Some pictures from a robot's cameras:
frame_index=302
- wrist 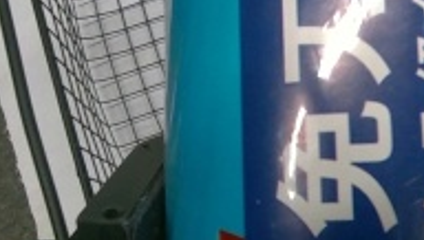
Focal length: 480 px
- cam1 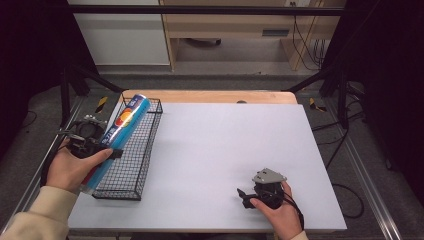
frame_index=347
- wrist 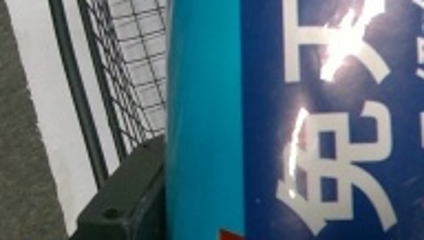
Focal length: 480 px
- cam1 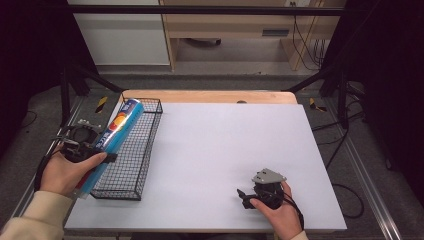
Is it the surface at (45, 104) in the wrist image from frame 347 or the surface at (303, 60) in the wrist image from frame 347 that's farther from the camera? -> My answer is the surface at (45, 104) in the wrist image from frame 347.
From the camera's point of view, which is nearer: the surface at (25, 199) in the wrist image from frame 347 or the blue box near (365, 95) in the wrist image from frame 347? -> The blue box near (365, 95) in the wrist image from frame 347 sits closer.
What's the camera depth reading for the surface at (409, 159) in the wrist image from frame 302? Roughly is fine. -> Estimated at 6 cm.
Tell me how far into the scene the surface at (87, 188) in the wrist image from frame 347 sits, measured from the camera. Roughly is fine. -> Estimated at 26 cm.
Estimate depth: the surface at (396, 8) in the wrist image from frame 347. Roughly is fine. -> I'd estimate 6 cm.
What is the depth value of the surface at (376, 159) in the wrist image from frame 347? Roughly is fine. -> Looks like 6 cm.
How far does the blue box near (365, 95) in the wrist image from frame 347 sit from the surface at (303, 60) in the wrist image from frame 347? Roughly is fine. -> Close to 1 cm.
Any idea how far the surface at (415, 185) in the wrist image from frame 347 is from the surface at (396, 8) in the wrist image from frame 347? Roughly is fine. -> About 2 cm.
